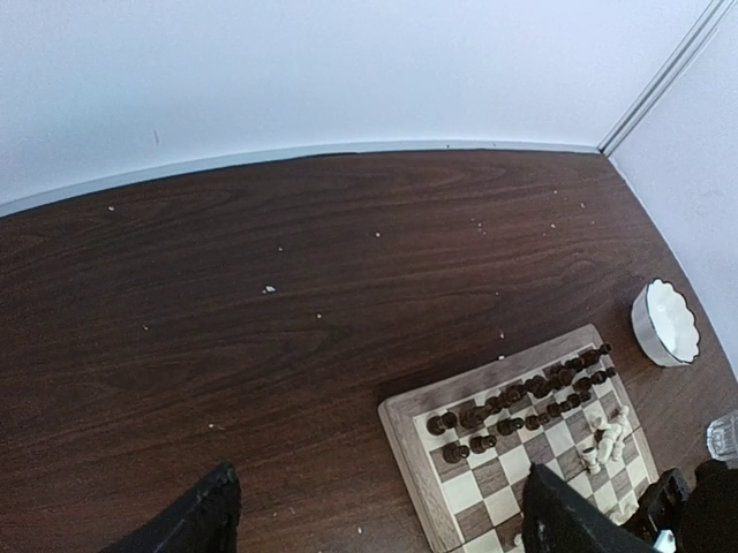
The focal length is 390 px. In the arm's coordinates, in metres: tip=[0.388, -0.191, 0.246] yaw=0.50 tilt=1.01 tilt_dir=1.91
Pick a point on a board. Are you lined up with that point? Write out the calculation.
Board: at (467, 501)
Where the gripper would land if it went straight down: (310, 498)
Gap right in the picture ≈ 0.130 m
Gap up in the picture ≈ -0.002 m
Picture right, in the arm's axes = (cos(yaw), sin(yaw)) = (cos(0.50), sin(0.50)) = (0.878, 0.479)
Picture up, in the arm's axes = (-sin(yaw), cos(yaw)) = (-0.479, 0.878)
Move = gap right × picture right + gap up × picture up = 0.130 × (0.878, 0.479) + (-0.002) × (-0.479, 0.878) = (0.115, 0.061) m
Target = tip + move = (0.388, -0.191) + (0.115, 0.061) = (0.503, -0.130) m
Distance to move = √(0.115² + 0.061²) = 0.130 m
Lined up (within 0.02 m)? 0.130 ≥ 0.02, so no
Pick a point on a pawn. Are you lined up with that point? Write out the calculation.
Pawn: at (454, 452)
Where the gripper would land if it went straight down: (310, 498)
Gap right in the picture ≈ 0.111 m
Gap up in the picture ≈ 0.041 m
Picture right, in the arm's axes = (cos(yaw), sin(yaw)) = (cos(0.50), sin(0.50)) = (0.878, 0.479)
Picture up, in the arm's axes = (-sin(yaw), cos(yaw)) = (-0.479, 0.878)
Move = gap right × picture right + gap up × picture up = 0.111 × (0.878, 0.479) + 0.041 × (-0.479, 0.878) = (0.078, 0.089) m
Target = tip + move = (0.388, -0.191) + (0.078, 0.089) = (0.466, -0.102) m
Distance to move = √(0.078² + 0.089²) = 0.118 m
Lined up (within 0.02 m)? 0.118 ≥ 0.02, so no
